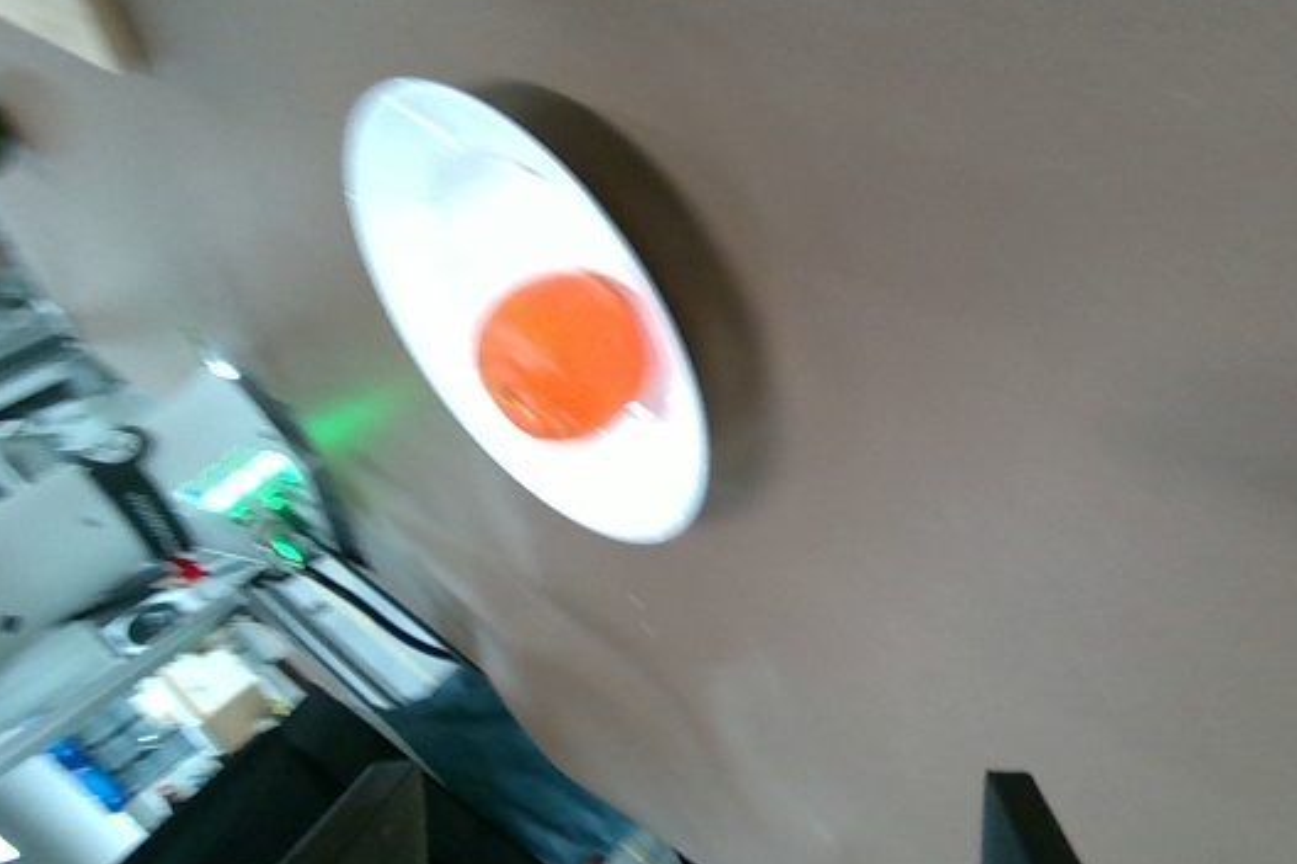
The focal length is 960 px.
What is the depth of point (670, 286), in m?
0.386
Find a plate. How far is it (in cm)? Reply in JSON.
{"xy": [451, 195], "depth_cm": 42.4}
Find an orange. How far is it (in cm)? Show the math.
Position in the image: (564, 355)
Endpoints: (529, 283), (602, 428)
Size in pixels = √((602 − 529)² + (428 − 283)²) = 162 px
True size ≈ 6.6 cm
Depth = focal length × true size / size in pixels = 960 × 6.6 / 162 = 39.1 cm
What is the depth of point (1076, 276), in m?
0.265
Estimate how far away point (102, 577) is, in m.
0.826
